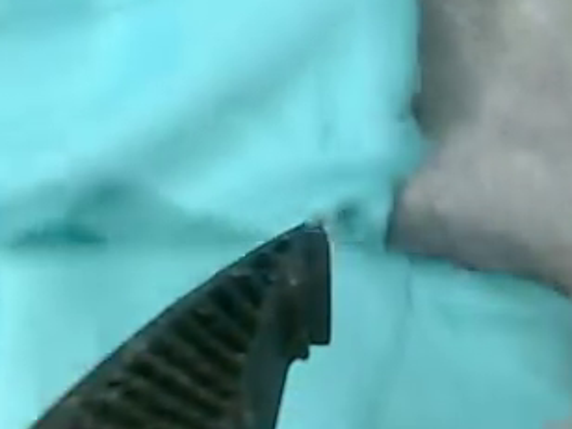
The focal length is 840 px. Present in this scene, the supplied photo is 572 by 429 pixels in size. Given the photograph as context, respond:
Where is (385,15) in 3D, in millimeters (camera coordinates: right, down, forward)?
(18, -37, 154)

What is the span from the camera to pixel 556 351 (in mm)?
189

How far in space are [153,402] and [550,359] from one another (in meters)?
0.119

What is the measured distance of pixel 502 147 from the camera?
0.563 feet

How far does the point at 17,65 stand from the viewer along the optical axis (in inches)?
6.71

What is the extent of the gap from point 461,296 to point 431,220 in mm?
19

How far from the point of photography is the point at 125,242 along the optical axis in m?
0.191

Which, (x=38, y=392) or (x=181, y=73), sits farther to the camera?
(x=38, y=392)

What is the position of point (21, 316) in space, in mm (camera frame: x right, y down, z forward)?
(-58, 22, 198)

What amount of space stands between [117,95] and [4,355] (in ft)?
0.239

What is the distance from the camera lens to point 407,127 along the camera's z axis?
169 millimetres

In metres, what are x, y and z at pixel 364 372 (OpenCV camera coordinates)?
(0.019, 0.037, 0.200)

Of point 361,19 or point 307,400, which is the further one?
point 307,400

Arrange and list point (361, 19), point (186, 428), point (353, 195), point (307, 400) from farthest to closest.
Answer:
point (307, 400)
point (353, 195)
point (361, 19)
point (186, 428)

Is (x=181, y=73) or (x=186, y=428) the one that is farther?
(x=181, y=73)

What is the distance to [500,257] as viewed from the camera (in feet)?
0.608

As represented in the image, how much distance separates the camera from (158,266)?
0.190 metres

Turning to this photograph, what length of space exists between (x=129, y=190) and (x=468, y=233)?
0.074 metres

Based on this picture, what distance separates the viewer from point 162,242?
0.624 feet

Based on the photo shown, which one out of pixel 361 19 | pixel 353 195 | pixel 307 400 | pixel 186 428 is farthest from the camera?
pixel 307 400

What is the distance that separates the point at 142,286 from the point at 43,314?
23mm

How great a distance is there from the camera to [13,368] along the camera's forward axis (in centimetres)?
20.6

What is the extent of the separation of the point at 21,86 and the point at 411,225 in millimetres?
85
